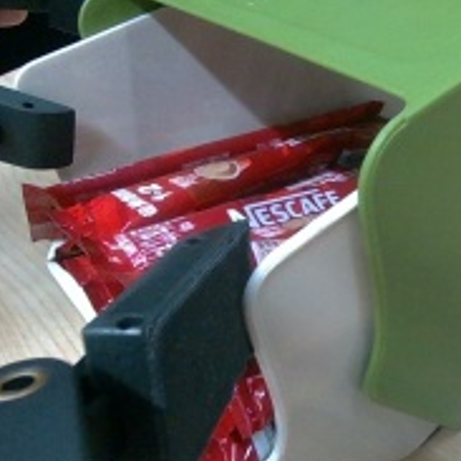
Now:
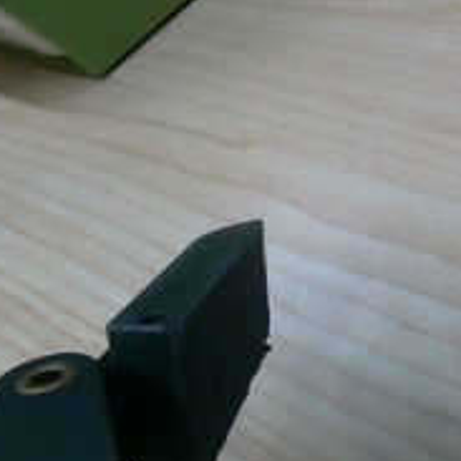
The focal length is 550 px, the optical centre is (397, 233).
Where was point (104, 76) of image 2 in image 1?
[460, 424]
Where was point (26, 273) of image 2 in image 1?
out of view
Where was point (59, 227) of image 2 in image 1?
out of view
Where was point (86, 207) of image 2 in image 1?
out of view
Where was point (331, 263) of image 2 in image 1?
out of view
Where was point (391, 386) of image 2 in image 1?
out of view
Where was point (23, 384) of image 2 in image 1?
on the gripper
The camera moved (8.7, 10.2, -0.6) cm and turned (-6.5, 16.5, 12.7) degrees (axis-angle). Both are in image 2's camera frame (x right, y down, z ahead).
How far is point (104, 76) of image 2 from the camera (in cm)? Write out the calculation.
Same point in image 1: (460, 424)
Lens distortion: small
Without the rotation = (460, 424) rotated by (6.5, -16.5, -12.7) degrees = (335, 356)
Shift in y = 356 − 76 = 280 px
Pixels from centre = 356 − 233 = 123 px
Depth = (focal length × move down − pixels from centre × move ahead) / shift = (550 × 10.2 − 123 × (-0.6)) / 280 = (5610 − (-73.8)) / 280 = 5683.8 / 280 = 20.3 cm
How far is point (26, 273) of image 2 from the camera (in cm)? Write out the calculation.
Same point in image 1: out of view, so can't triangulate
Depth by eye ≈ 15.0 cm
